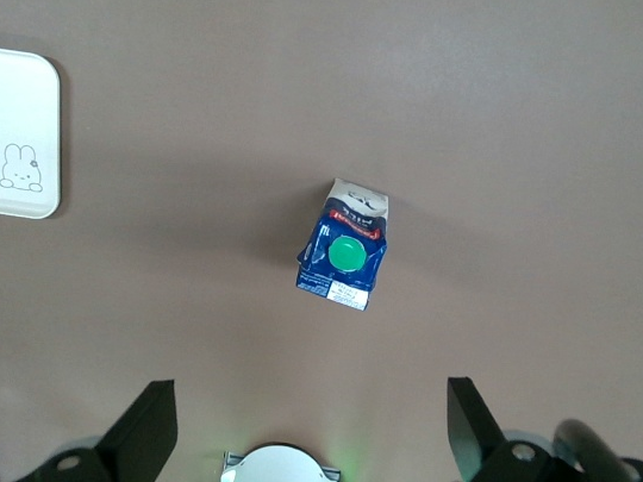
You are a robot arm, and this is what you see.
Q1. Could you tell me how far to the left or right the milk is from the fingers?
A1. right 0.018 metres

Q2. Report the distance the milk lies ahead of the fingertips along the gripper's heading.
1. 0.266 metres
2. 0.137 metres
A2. 1.

